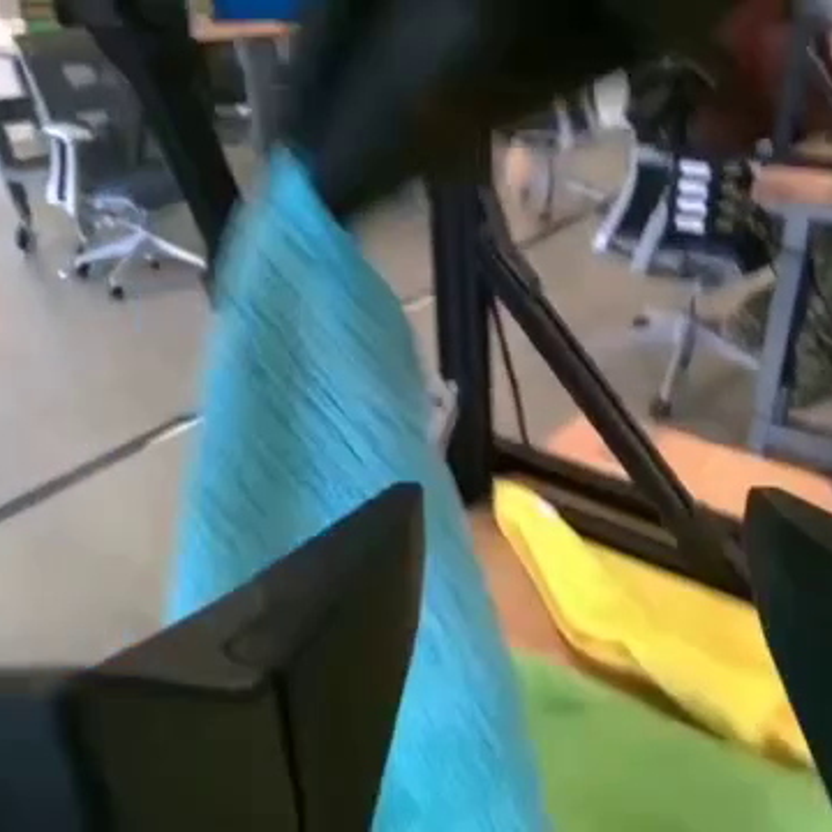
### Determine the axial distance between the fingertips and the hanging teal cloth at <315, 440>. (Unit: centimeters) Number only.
3.2

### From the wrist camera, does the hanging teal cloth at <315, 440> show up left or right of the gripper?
left

